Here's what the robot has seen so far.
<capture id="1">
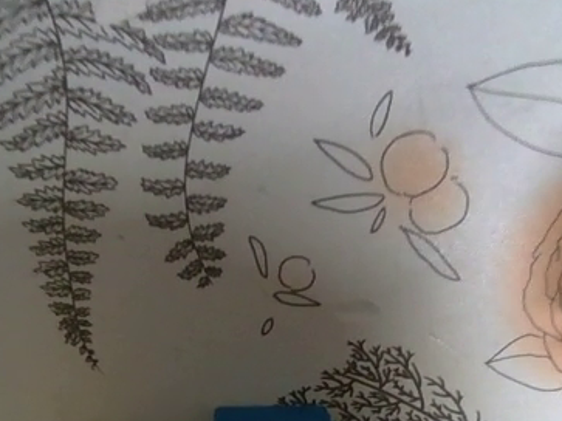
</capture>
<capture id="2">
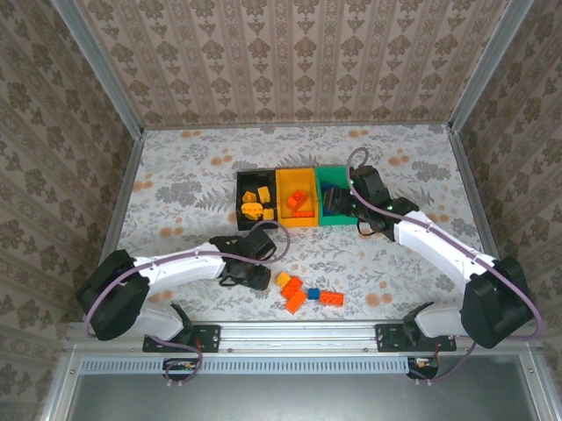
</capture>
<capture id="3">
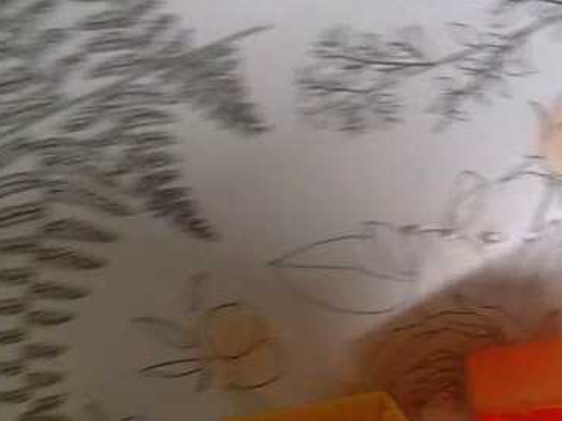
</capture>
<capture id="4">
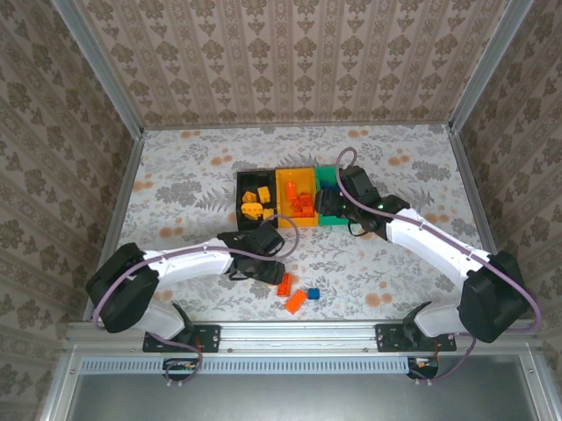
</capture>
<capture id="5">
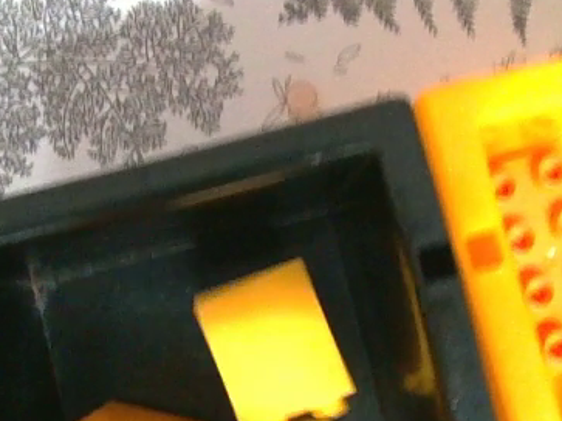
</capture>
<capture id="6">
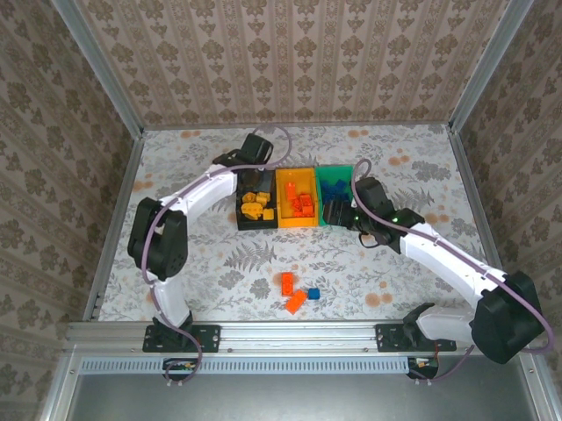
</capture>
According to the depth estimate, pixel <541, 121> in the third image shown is 108 mm from the camera.
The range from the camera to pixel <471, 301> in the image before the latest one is 120 mm.
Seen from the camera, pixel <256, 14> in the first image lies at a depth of 86 mm.
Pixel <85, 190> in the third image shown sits 95 mm from the camera.
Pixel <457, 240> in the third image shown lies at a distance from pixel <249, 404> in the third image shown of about 47 mm.
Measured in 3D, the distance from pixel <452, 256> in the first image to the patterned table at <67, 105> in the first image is 63 mm.
